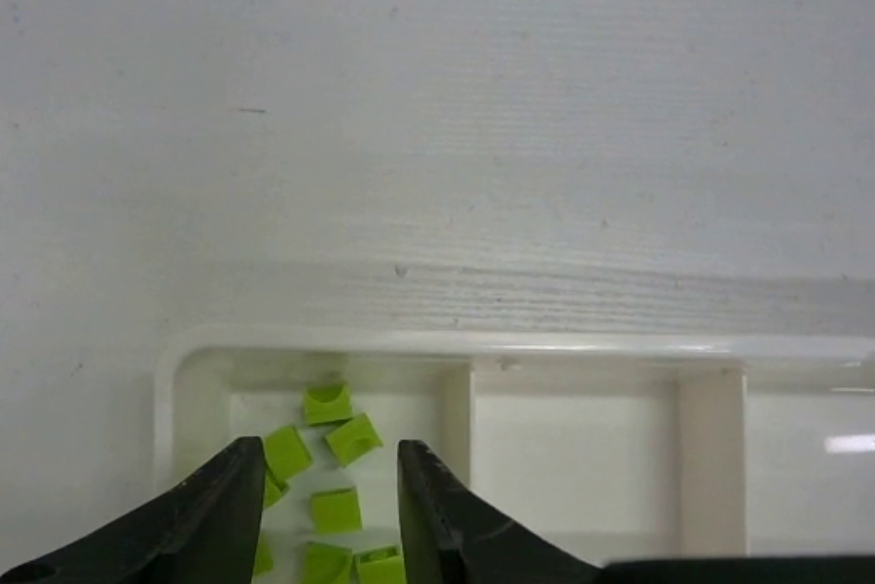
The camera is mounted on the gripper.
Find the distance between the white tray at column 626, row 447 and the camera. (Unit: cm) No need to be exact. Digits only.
24
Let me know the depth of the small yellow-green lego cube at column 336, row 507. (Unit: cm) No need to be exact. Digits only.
22
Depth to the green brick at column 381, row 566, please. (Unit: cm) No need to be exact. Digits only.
22
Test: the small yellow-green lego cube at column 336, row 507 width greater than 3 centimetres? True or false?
false
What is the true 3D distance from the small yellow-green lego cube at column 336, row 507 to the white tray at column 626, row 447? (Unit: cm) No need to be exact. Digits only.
11
